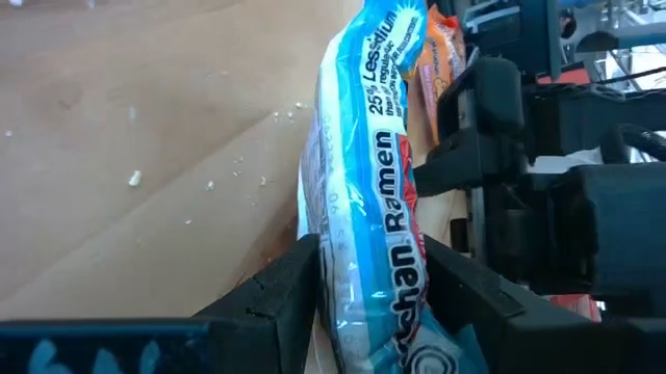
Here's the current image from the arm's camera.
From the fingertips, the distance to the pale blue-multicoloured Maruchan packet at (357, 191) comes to 3.8 centimetres.
